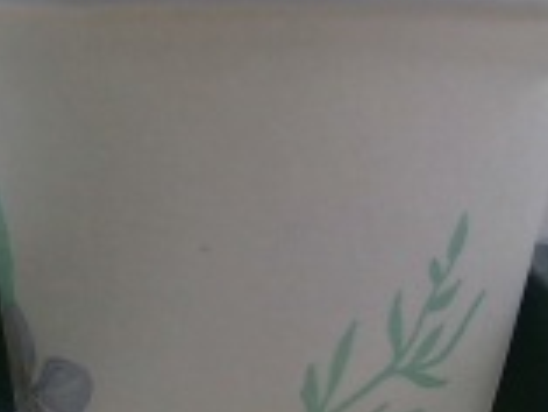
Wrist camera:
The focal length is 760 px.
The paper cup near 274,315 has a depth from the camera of 6.7 cm.
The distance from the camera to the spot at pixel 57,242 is 7.0 cm.
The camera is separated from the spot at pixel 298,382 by 6.9 cm.
